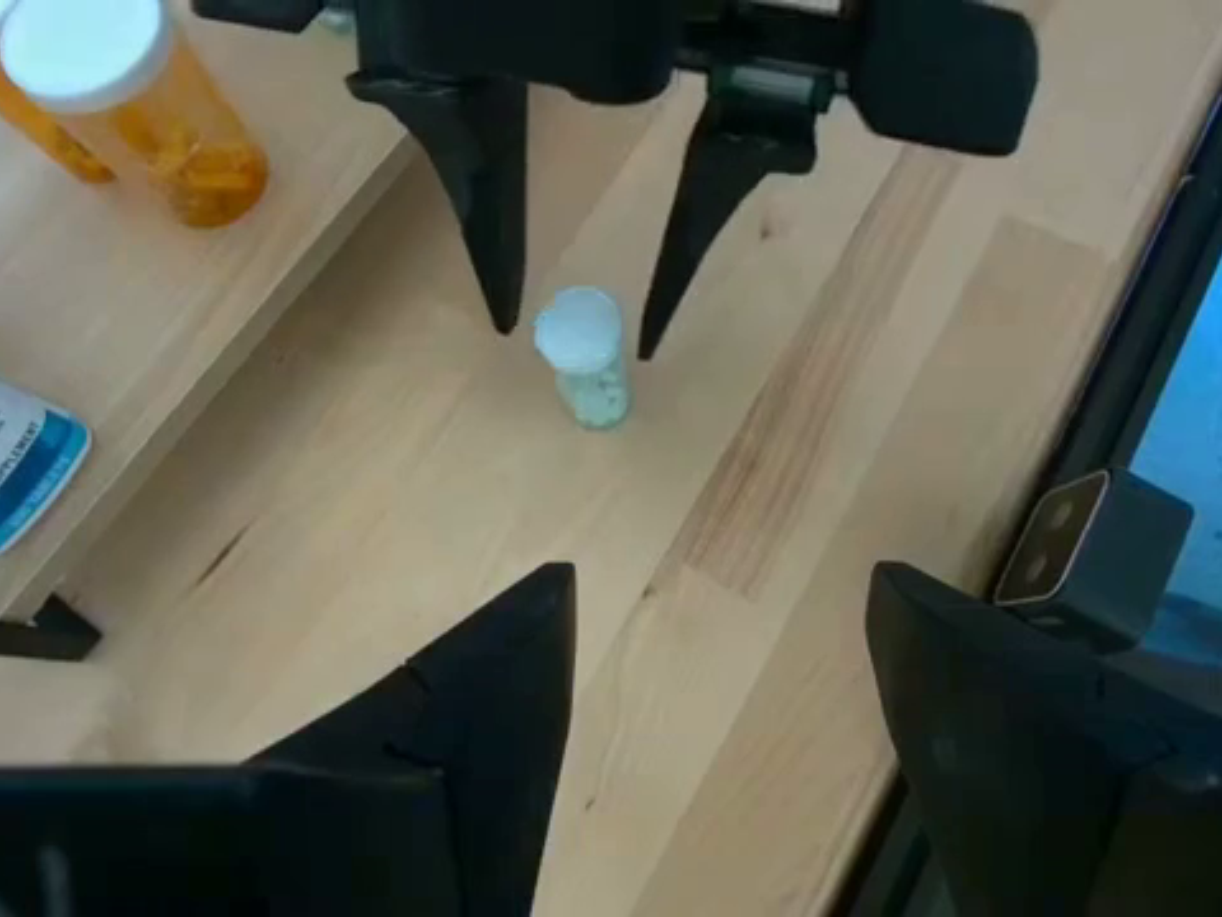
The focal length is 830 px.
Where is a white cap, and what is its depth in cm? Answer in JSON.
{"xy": [85, 47], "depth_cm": 22.1}
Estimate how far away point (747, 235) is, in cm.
32.0
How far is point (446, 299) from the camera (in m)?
0.318
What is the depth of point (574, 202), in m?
0.328
